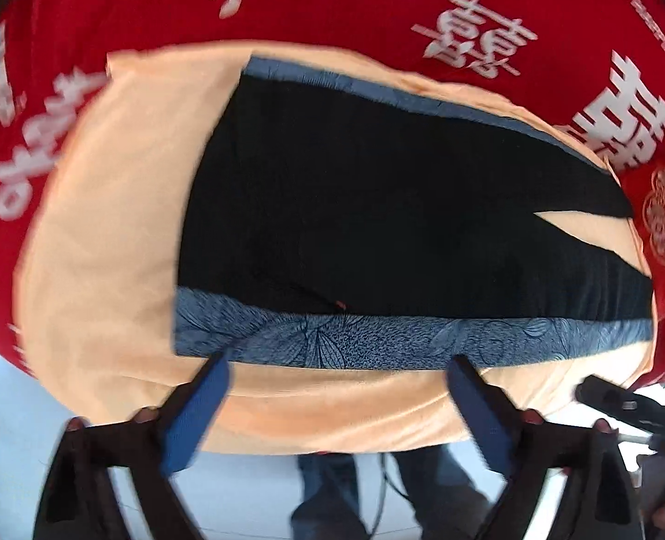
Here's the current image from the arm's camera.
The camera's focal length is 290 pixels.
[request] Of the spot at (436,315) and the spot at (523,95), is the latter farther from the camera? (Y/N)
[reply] Y
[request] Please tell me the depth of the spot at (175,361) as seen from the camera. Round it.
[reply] 8 in
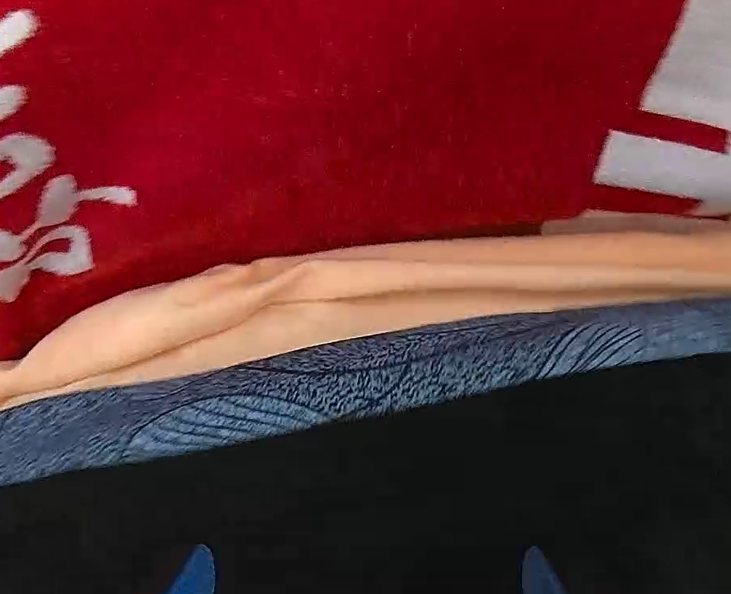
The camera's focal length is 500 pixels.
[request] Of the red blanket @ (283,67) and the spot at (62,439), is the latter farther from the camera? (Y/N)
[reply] Y
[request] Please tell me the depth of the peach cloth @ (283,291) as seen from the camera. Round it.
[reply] 8 in
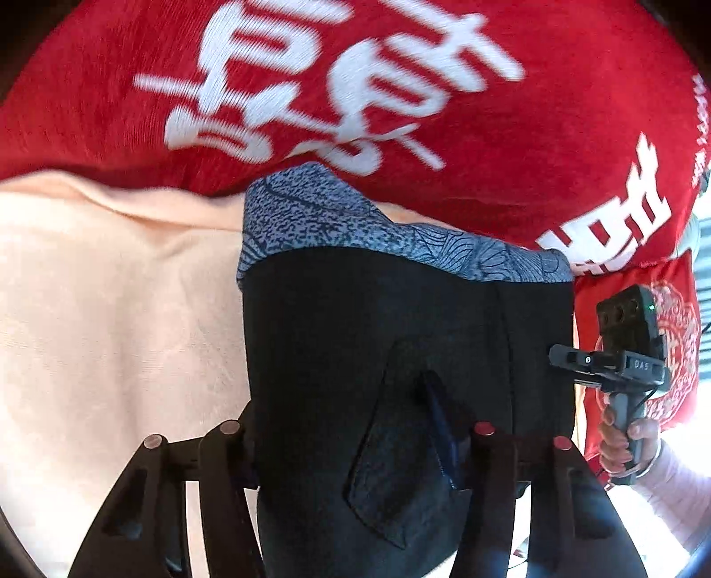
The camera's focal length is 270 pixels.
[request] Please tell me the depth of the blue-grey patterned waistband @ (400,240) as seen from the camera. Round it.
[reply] 5 in
